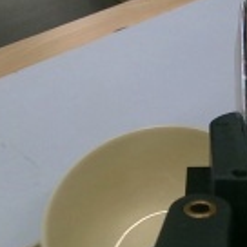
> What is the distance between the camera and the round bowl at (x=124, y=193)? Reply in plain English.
Approximately 10 inches.
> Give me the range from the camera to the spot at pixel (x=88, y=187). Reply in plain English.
Maybe 10 inches.
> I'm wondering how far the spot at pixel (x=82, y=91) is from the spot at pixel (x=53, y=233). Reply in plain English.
Around 8 inches.
